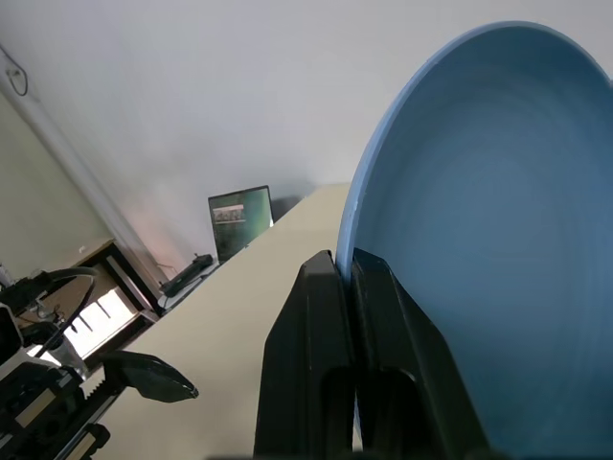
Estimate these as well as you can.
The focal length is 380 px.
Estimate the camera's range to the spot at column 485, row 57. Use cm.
12.1 cm
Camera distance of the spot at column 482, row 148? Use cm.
13.9 cm
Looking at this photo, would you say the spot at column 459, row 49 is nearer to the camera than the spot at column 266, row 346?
no
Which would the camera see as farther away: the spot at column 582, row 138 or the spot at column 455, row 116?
the spot at column 582, row 138
